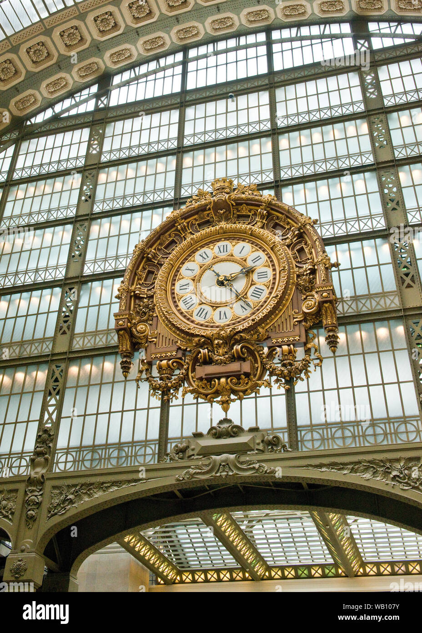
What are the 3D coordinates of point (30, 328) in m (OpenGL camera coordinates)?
(-6.92, -0.44, -25.06)

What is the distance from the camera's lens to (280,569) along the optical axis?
108 ft

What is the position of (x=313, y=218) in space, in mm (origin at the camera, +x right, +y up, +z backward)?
(3726, 3560, -23891)

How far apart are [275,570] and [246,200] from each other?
64.3ft

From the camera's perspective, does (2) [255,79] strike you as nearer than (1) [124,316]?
No

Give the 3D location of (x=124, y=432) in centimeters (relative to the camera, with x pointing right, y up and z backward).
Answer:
(-284, -381, -2144)

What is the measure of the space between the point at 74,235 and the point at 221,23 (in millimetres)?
12834

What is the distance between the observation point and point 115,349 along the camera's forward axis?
2312cm

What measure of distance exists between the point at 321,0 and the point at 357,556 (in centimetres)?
2544

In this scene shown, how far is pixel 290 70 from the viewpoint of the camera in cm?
2834

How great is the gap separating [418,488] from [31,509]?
37.4 feet

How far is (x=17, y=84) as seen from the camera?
104 ft

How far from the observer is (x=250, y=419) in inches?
806

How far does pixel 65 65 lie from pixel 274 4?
1039 cm

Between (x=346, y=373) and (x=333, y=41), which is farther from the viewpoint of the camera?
(x=333, y=41)

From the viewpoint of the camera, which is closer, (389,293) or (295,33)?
(389,293)

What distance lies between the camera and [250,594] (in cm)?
1030

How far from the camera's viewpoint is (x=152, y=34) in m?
31.5

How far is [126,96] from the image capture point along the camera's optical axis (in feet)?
102

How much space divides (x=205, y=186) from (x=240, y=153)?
81.2 inches

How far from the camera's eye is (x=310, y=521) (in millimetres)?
27578
